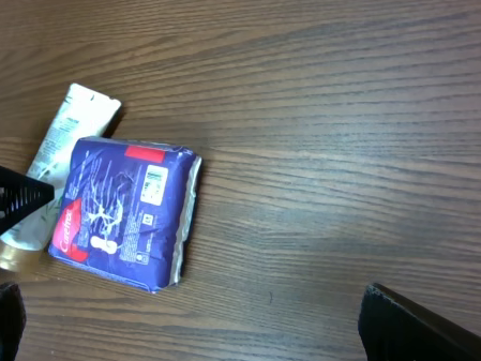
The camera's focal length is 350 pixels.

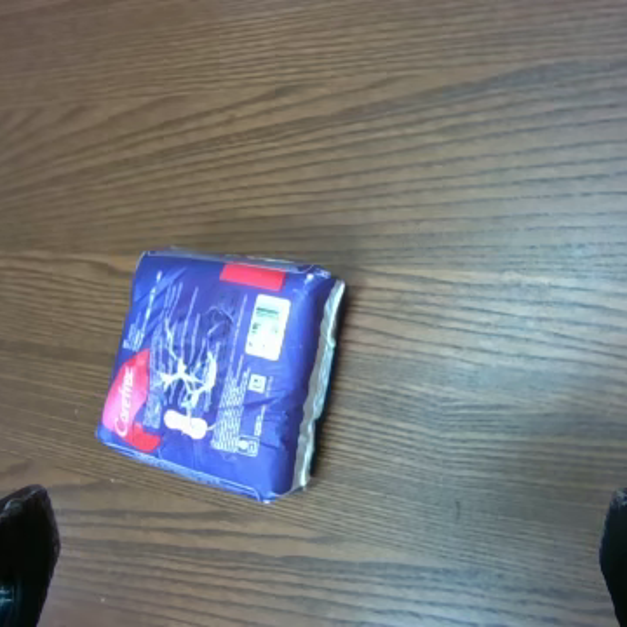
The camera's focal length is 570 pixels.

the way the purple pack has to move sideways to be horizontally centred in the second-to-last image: right.
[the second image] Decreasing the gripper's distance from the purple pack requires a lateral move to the left.
